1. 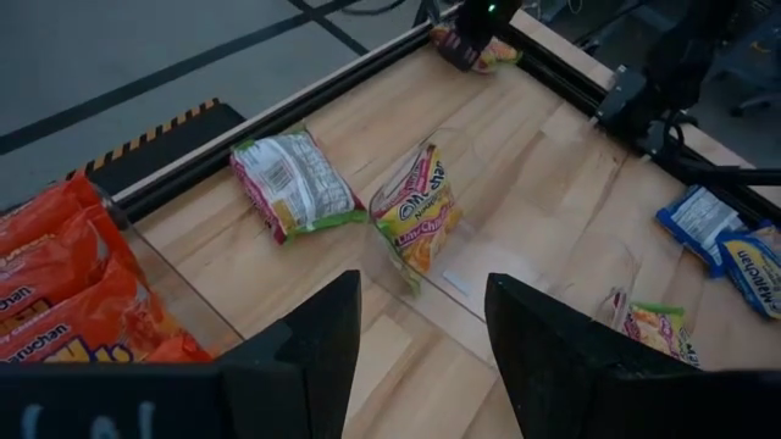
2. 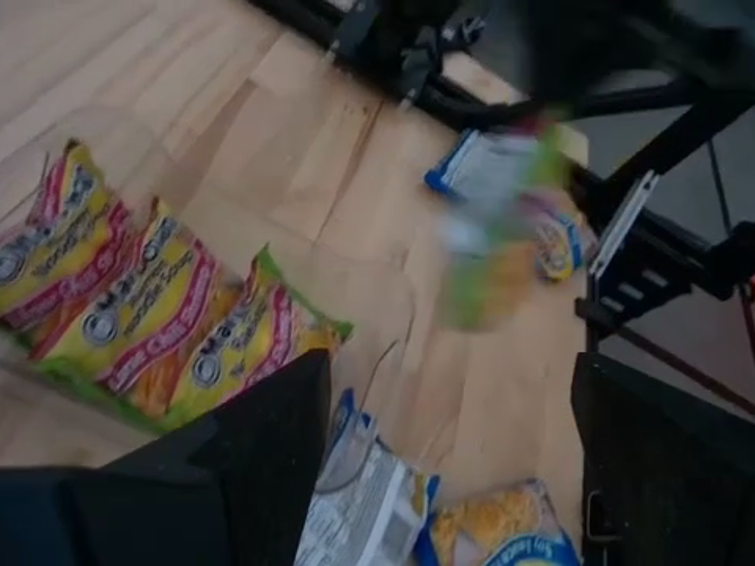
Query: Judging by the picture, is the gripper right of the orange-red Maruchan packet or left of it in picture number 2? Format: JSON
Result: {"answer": "right"}
